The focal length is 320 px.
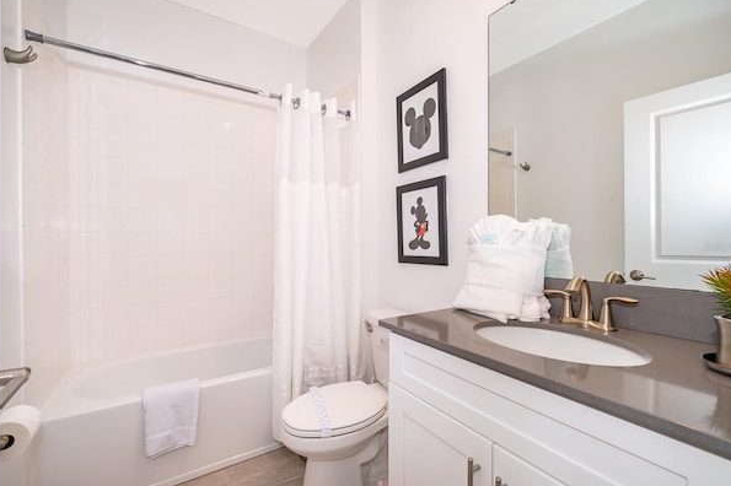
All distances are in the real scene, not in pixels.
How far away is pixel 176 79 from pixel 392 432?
2413mm

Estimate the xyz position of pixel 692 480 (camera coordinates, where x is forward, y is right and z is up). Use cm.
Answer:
(47, 46, -34)

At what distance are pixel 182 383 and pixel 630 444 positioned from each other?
66.1 inches

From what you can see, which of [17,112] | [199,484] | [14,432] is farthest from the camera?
[199,484]

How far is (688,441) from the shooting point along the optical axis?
46 cm

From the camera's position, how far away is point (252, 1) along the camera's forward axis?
6.73ft

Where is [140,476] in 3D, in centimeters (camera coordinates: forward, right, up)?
(140, -102, -105)

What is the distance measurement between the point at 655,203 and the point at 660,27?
47 cm

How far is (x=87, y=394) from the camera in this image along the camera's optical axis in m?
1.62

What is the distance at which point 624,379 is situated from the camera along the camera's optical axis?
606 mm

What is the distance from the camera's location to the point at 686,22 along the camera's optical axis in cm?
86

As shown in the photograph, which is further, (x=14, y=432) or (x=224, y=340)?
(x=224, y=340)

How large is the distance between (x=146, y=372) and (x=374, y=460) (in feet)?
4.75

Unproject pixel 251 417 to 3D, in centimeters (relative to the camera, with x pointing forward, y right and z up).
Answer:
(169, -61, -94)

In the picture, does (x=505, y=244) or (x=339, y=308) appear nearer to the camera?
(x=505, y=244)

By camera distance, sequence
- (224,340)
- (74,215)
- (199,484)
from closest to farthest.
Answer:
(199,484) → (74,215) → (224,340)

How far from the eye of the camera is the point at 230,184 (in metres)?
2.32

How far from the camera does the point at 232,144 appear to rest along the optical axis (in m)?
2.32

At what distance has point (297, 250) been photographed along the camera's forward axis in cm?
172

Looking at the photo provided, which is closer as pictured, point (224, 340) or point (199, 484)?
point (199, 484)

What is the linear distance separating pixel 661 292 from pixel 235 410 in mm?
1808

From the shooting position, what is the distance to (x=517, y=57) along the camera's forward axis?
1250 millimetres

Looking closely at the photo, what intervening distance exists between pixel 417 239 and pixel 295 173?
0.75 metres
